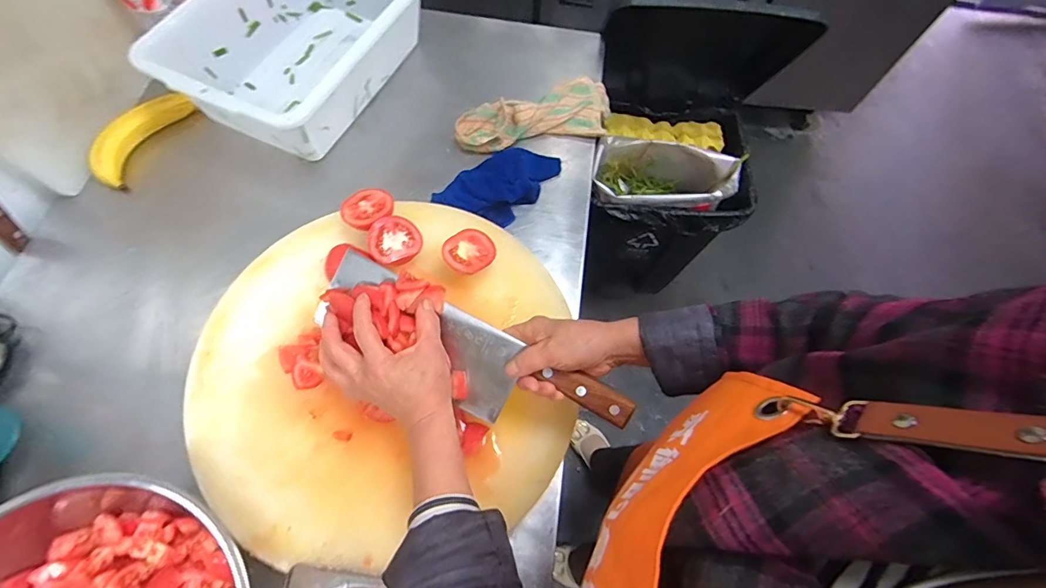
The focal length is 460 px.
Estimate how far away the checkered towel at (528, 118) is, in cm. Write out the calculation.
Edge pixels: (454, 127), (609, 104)
True span ~ 26.1 cm
Span in the image = sqrt((609 - 454)**2 + (127 - 104)**2) = 157 px
Depth = focal length * true span / span in the image = 460 * 26.1 / 157 = 76.5 cm
